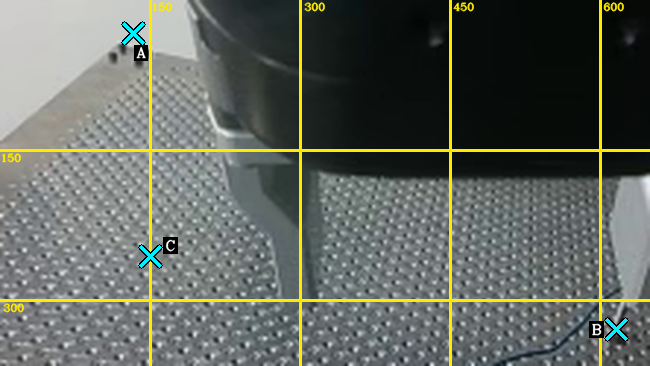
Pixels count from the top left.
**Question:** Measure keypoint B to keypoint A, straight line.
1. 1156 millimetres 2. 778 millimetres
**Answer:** 1

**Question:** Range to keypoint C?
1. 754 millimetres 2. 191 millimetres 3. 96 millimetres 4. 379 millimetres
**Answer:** 1

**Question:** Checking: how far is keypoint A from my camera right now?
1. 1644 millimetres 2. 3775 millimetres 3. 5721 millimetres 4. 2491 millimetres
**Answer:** 1

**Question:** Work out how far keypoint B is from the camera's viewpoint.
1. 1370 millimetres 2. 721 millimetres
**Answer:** 2

